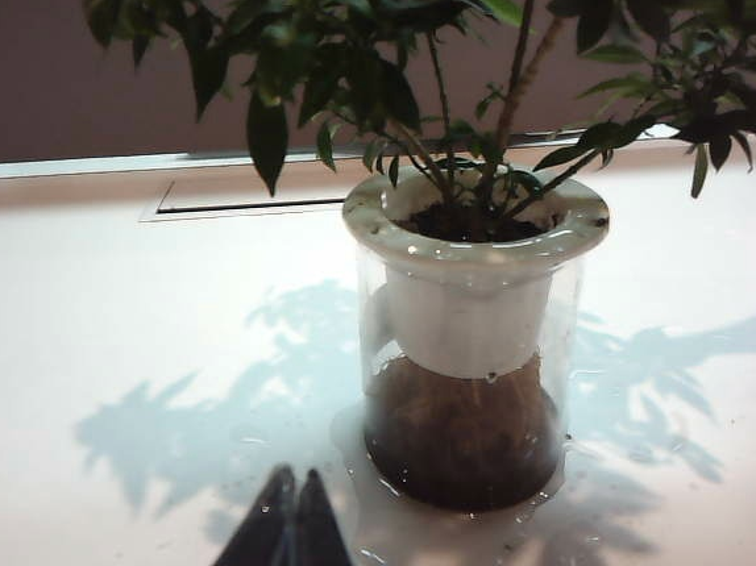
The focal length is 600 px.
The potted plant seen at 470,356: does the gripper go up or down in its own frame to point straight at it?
down
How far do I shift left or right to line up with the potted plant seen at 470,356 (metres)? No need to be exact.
0.06 metres to the right
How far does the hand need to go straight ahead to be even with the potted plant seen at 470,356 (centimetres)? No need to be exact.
13 centimetres
